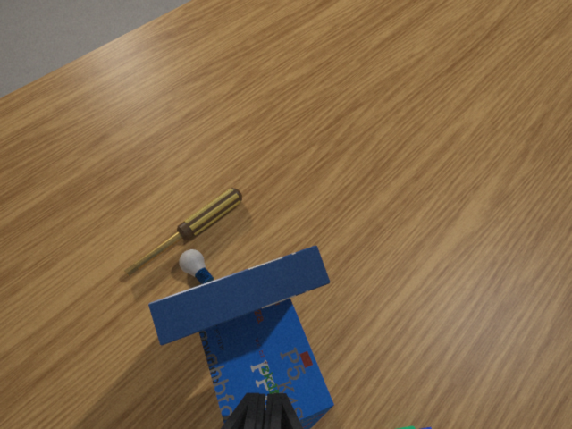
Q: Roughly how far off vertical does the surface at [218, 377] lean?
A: 90°
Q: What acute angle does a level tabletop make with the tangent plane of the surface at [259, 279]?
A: 22°
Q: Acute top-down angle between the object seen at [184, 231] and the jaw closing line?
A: 44°
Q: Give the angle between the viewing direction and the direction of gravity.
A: 32°
